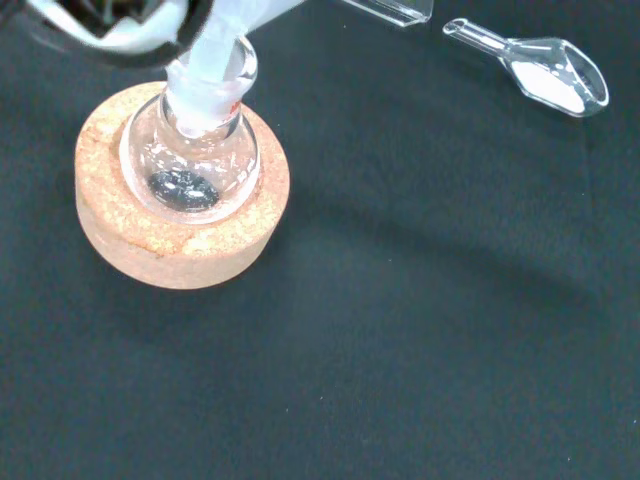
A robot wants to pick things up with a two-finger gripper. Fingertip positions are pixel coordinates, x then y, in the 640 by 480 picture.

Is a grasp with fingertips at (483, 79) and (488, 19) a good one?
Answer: Yes

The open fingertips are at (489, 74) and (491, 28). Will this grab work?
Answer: Yes

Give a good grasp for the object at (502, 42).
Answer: [[514, 28], [523, 105]]

